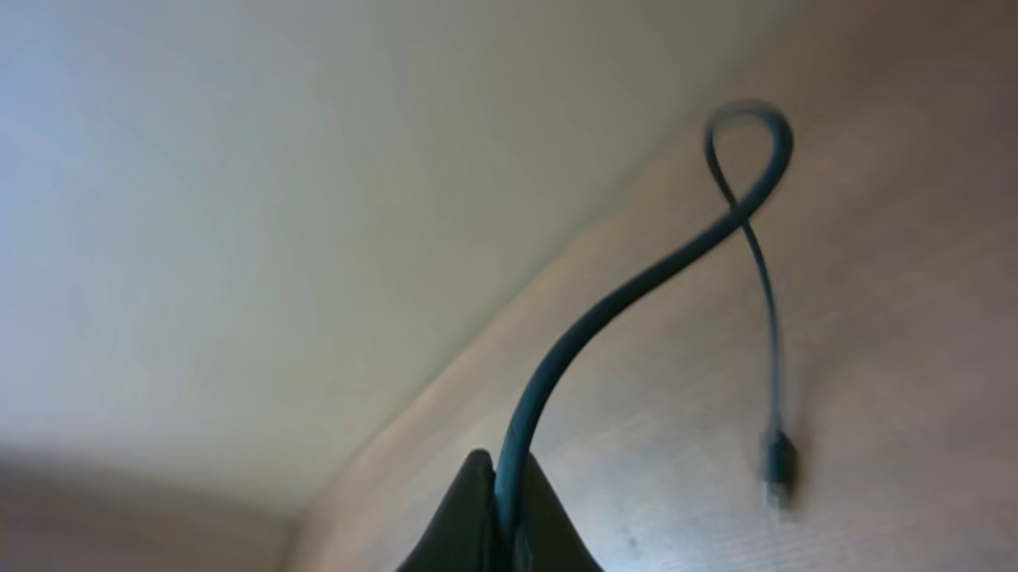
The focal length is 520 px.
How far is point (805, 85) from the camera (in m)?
0.369
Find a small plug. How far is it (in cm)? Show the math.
Position in the image: (780, 450)
Edges: (777, 507), (782, 431)
Span in pixels = sqrt((782 - 777)^2 + (507 - 431)^2) = 76 px
Real span ≈ 3.9 cm
Depth = focal length * real span / span in pixels = 520 * 3.9 / 76 = 26.7 cm
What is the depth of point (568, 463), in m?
0.423
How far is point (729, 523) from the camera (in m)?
0.283
